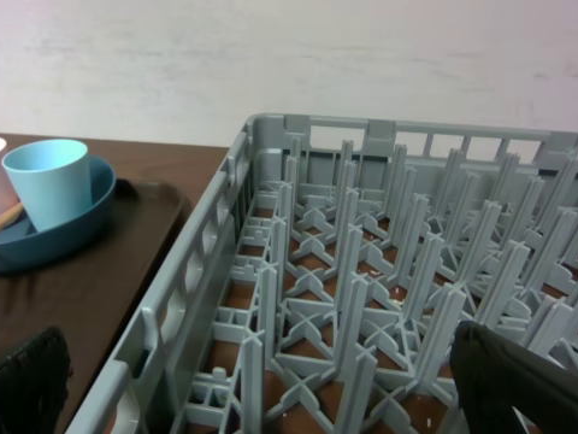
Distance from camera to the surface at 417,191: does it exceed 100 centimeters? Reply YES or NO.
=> NO
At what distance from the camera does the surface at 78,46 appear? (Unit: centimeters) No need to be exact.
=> 54 centimeters
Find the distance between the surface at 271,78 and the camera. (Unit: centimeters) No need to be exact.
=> 56 centimeters
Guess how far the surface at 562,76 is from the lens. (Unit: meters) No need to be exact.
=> 0.54 meters
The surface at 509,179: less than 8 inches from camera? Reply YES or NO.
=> NO
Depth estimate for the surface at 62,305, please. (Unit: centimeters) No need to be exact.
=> 31 centimeters
